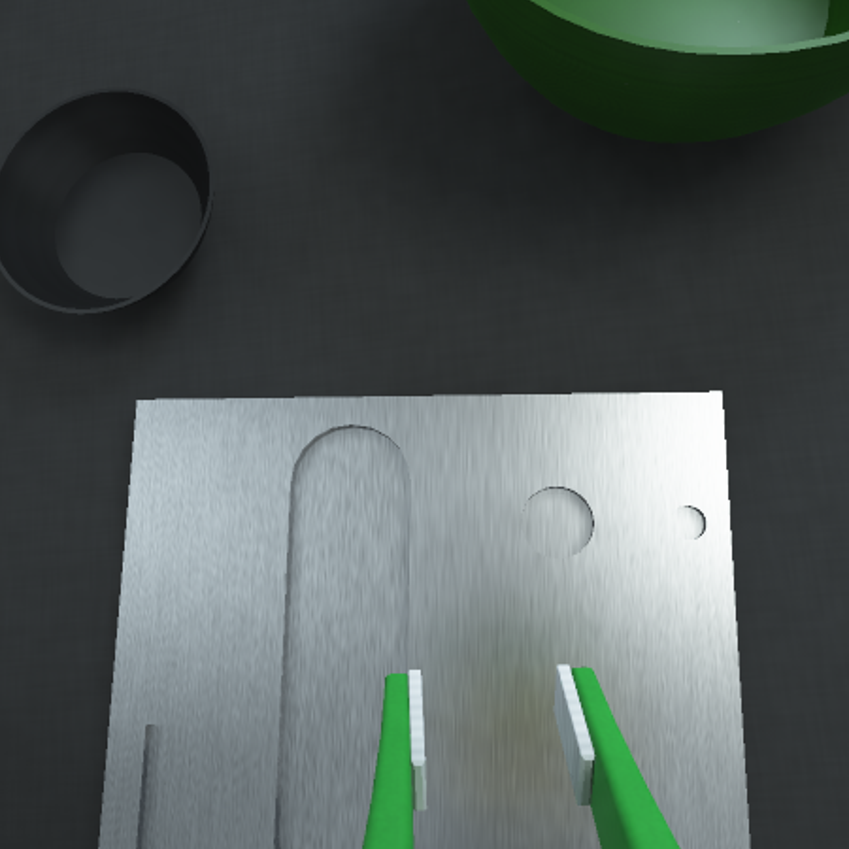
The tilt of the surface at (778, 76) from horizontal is 87°.
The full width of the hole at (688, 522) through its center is 0.011m.
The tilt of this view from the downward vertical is 13°.
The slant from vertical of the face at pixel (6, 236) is 26°.
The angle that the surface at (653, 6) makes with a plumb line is 90°.
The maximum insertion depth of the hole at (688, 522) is 0.004m.
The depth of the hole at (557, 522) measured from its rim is 0.005m.
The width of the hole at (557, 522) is 0.024m.
